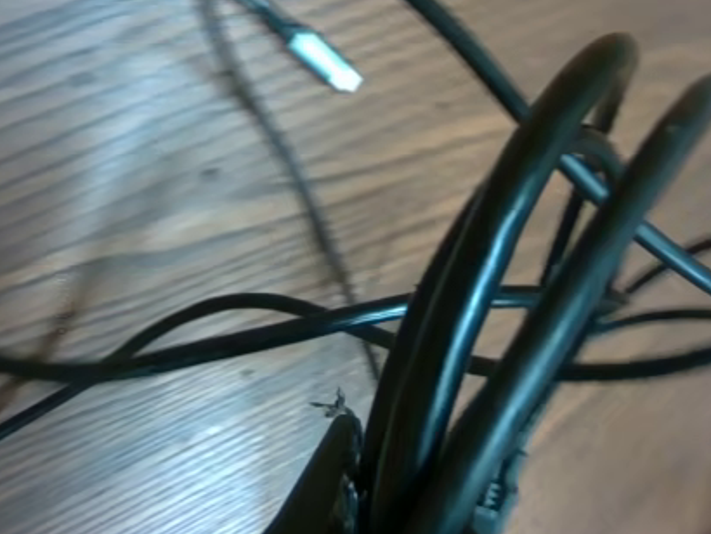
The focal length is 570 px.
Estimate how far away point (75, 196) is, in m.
0.186
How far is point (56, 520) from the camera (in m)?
0.197
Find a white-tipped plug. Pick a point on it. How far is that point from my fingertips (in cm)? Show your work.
Where the fingertips would meet: pixel (375, 444), depth: about 9.5 cm
White-tipped plug: pixel (307, 45), depth: about 21.6 cm
Ahead = object depth - fingertip depth = 21.6 - 9.5 = 12.1 cm
Right of the fingertips: about -2.7 cm
Down from the fingertips: about -11.0 cm
Distance = sqrt(ahead^2 + right^2 + down^2) = sqrt(12.1^2 + (-2.7)^2 + (-11.0)^2) = 16.6 cm
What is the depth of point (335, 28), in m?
0.221
